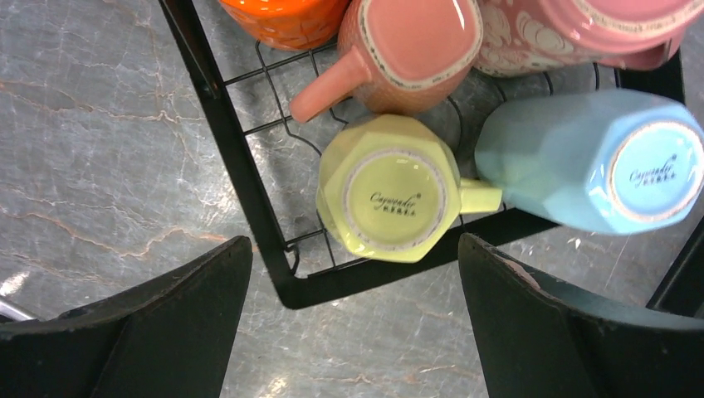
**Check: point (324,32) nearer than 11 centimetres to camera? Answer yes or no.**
No.

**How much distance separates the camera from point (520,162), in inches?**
About 7.9 inches from the camera.

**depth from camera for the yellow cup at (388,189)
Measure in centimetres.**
Approximately 16.2 centimetres.

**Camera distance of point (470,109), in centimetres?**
The camera is 28.7 centimetres from point (470,109).

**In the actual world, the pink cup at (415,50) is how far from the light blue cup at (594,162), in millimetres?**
~95 millimetres

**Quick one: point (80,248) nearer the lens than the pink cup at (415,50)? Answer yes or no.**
No.

